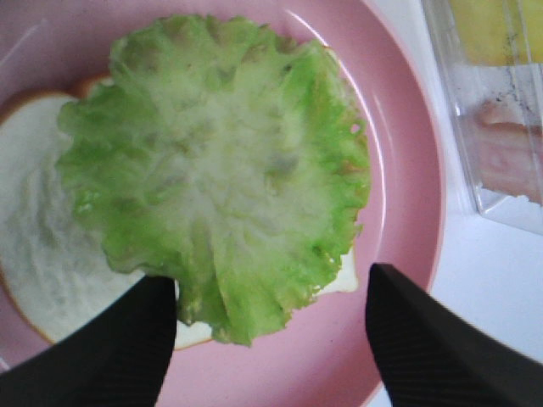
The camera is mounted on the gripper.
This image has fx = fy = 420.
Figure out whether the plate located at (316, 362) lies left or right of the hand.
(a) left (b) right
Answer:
b
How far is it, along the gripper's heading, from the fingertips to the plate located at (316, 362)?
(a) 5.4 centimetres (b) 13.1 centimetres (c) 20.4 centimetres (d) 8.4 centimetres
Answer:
a
